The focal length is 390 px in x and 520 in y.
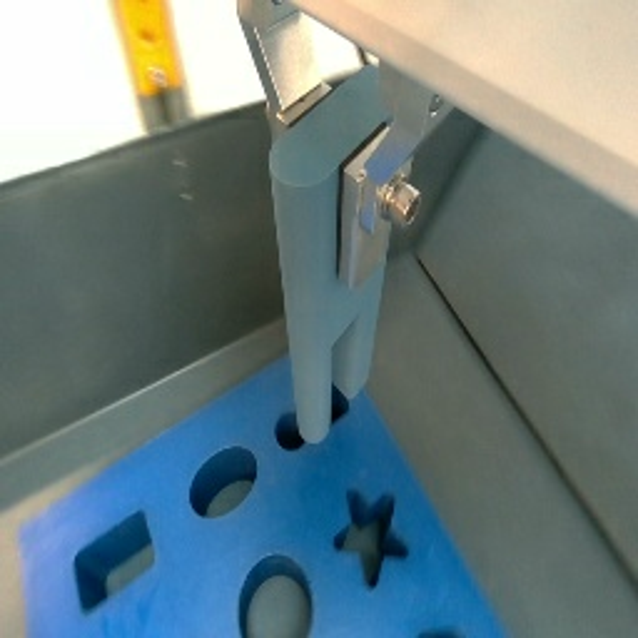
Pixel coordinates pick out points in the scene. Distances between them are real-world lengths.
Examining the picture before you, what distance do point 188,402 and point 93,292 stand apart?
0.329 feet

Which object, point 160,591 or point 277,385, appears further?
point 277,385

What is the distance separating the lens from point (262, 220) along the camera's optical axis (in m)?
0.325

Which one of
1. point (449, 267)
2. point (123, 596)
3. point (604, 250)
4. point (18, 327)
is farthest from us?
point (449, 267)

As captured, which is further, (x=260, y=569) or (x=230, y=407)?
(x=230, y=407)

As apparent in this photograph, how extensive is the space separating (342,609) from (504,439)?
0.613 ft

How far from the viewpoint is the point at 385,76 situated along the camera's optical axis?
98 millimetres

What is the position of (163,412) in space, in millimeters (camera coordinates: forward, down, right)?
(328, 60, -126)

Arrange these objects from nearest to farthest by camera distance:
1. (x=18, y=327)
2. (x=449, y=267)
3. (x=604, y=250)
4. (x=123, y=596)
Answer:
(x=123, y=596) < (x=18, y=327) < (x=604, y=250) < (x=449, y=267)

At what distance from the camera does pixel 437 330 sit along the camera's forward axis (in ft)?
1.242

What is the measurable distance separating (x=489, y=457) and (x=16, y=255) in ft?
1.198

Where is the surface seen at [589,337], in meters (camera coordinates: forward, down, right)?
(0.305, 0.011, 0.220)

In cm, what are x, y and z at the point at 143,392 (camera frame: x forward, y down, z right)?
(33.6, 4.8, -14.6)

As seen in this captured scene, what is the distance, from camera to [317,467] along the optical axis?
26.1 cm

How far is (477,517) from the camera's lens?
299 mm

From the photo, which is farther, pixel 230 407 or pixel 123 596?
pixel 230 407

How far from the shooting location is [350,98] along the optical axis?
0.414 feet

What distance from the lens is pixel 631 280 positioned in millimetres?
290

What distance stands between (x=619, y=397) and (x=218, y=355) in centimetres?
32.4

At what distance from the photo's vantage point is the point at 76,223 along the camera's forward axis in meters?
0.259

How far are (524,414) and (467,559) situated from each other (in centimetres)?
11.1

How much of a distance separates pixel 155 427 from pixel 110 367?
2.03 inches

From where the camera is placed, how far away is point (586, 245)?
1.019ft
